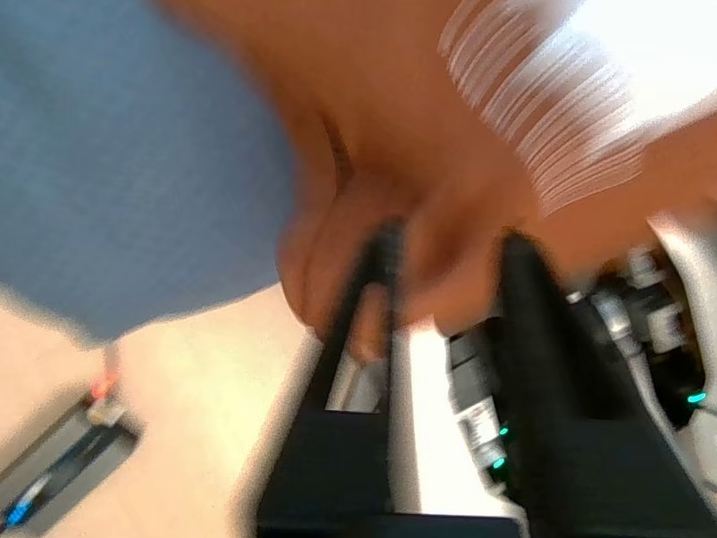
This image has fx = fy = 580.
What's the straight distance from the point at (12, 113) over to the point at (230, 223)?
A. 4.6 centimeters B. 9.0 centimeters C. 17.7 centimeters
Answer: B
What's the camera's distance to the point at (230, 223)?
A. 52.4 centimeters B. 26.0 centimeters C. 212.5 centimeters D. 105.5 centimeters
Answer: B
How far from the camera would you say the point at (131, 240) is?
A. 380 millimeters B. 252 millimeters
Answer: B
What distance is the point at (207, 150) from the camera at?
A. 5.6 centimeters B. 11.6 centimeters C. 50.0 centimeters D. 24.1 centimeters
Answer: D
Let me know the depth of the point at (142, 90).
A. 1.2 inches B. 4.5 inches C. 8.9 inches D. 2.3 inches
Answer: C
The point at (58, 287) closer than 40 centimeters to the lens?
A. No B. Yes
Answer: B
